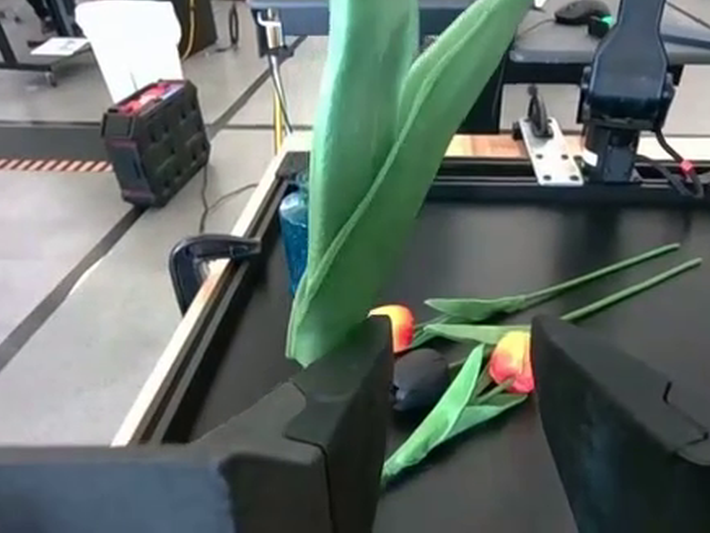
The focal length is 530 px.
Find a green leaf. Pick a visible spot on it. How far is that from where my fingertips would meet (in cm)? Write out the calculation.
Where the fingertips would meet: pixel (465, 336), depth ≈ 11.0 cm
Green leaf: pixel (438, 424), depth ≈ 32.6 cm
Forward = object depth - fingertip depth = 32.6 - 11.0 = 21.6 cm
Right of the fingertips ≈ 0.4 cm
Down from the fingertips ≈ 9.2 cm
Distance = √(forward² + right² + down²) = √(21.6² + 0.4² + 9.2²) = 23.5 cm
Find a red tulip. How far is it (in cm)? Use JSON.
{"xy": [406, 330], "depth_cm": 38.4}
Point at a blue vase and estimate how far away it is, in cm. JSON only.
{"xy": [293, 201], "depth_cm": 40.8}
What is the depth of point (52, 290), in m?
1.745
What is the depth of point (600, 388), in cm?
7.4
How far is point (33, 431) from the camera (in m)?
1.313
